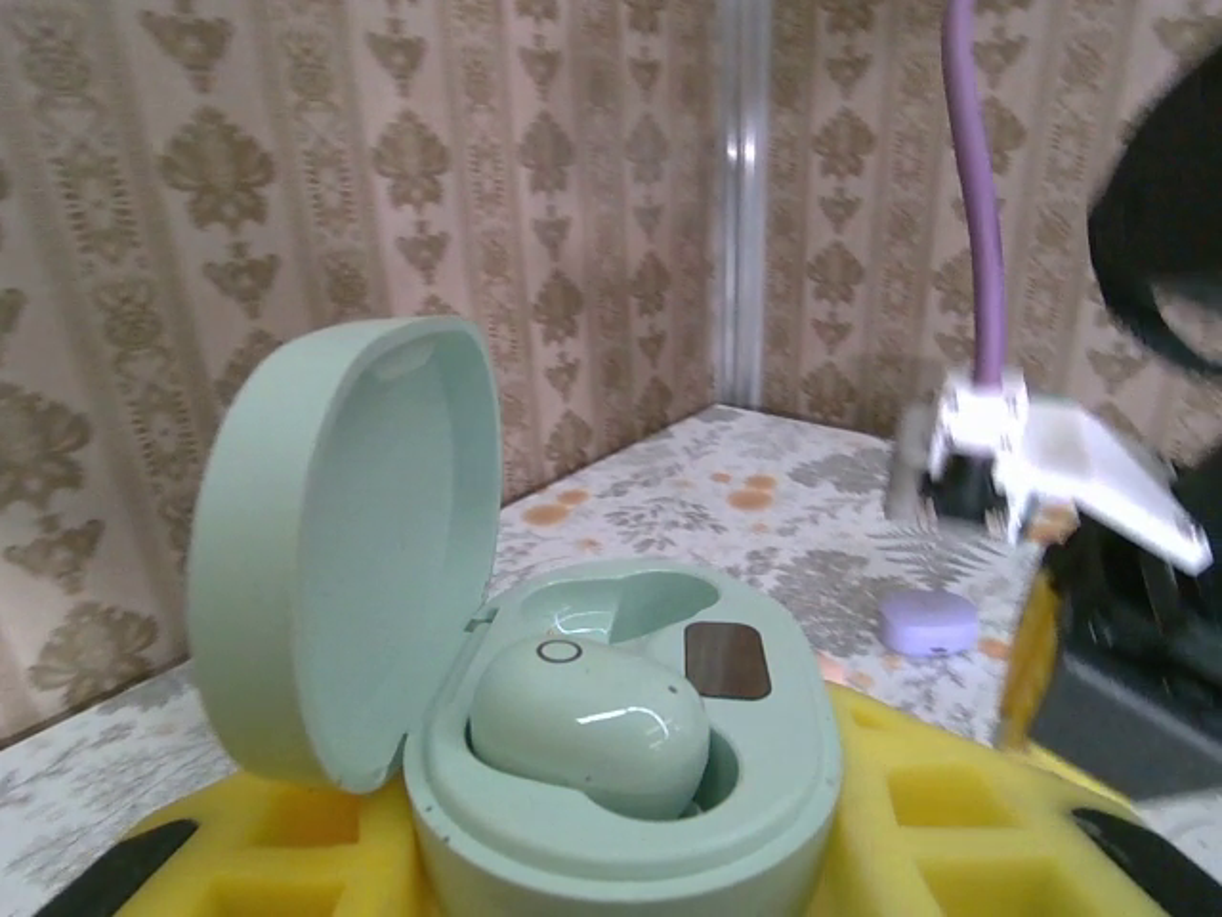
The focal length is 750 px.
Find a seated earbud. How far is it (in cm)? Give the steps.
Pixel: (592, 726)
Opposite edges: (480, 679), (706, 761)
Apparent size = √((706 - 480)² + (761 - 679)²) = 240 px
Physical size ≈ 2.1 cm
Depth = focal length × physical size / apparent size = 750 × 2.1 / 240 = 6.6 cm
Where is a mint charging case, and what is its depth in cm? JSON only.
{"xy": [627, 853], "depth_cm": 5.2}
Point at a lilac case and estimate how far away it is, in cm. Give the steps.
Pixel: (928, 623)
Opposite edges: (881, 627), (976, 618)
Apparent size = √((976 - 881)² + (627 - 618)²) = 95 px
Physical size ≈ 5.6 cm
Depth = focal length × physical size / apparent size = 750 × 5.6 / 95 = 44.2 cm
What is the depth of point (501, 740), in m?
0.062
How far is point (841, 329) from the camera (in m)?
0.846
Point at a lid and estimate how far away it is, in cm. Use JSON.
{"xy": [346, 554], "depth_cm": 6.9}
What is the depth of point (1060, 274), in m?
0.687
